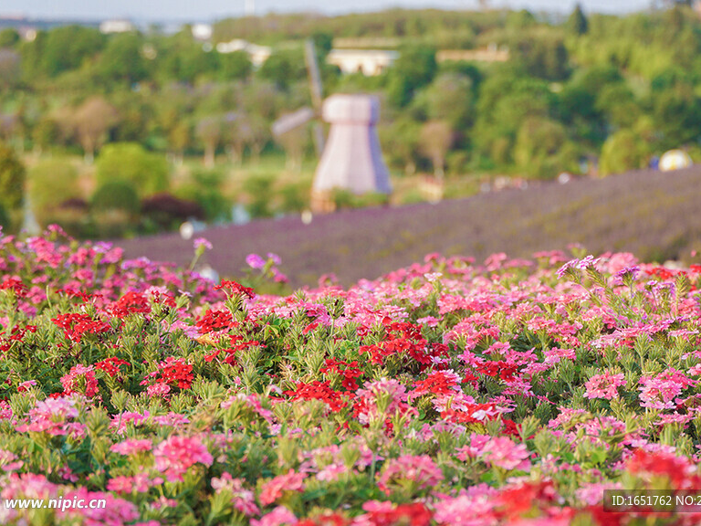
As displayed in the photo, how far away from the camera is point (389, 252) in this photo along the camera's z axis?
32.4 feet

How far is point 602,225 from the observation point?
8.87 meters

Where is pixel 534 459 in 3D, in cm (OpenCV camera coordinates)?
(60, 64, 264)

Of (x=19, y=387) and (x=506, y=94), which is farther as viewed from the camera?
(x=506, y=94)

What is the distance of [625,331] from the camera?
352cm

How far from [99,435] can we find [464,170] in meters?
60.7

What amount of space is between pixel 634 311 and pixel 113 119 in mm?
67022

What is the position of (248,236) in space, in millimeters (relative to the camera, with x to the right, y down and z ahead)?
(-1712, -439, 13815)

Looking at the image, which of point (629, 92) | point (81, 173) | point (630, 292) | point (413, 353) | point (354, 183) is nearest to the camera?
point (413, 353)

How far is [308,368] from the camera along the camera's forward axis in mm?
3252

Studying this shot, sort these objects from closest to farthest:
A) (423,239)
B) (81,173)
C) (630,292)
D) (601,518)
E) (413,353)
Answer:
(601,518)
(413,353)
(630,292)
(423,239)
(81,173)

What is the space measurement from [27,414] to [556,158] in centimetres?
5530

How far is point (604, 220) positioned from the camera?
9.02 metres

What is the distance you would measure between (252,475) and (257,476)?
0.02m

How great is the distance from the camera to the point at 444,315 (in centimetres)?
419

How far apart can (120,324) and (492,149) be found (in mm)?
62591

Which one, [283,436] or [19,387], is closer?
[283,436]

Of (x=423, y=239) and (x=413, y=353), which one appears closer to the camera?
(x=413, y=353)

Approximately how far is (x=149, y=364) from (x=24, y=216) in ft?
98.3

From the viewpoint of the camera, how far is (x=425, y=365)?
3.38 metres

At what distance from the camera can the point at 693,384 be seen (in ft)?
10.3

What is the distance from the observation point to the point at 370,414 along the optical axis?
107 inches

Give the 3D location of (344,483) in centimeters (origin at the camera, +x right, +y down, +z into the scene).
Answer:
(-2, 62, 230)
